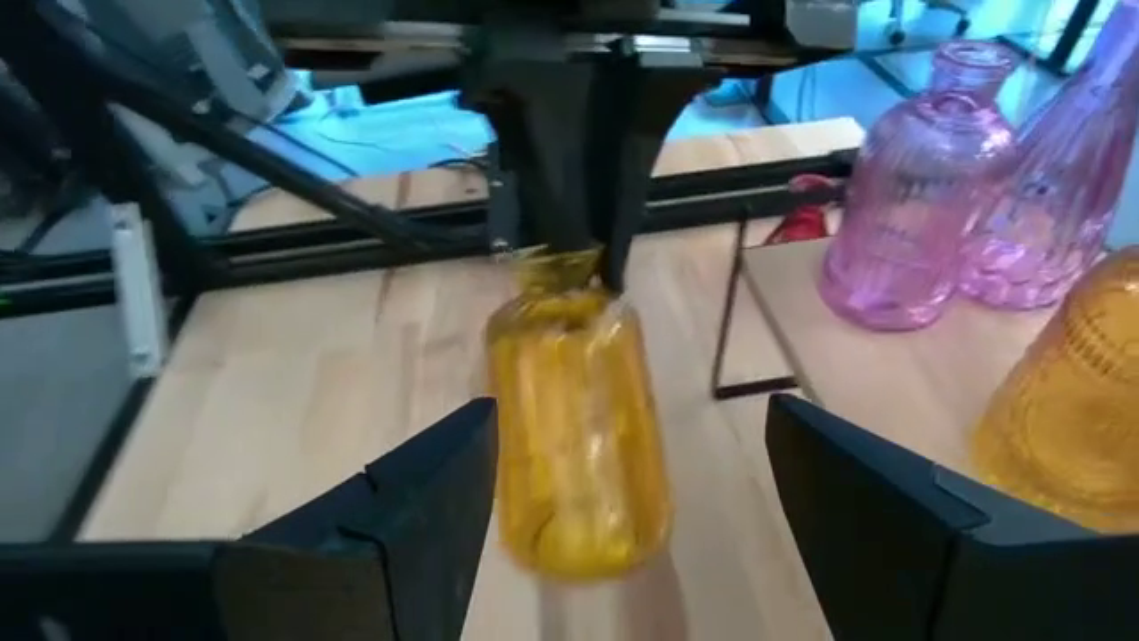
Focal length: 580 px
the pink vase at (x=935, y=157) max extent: 13.2 centimeters
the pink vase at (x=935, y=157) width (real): 5.5 centimeters
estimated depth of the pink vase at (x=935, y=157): 23.8 centimeters
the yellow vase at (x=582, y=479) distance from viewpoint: 19.5 centimeters
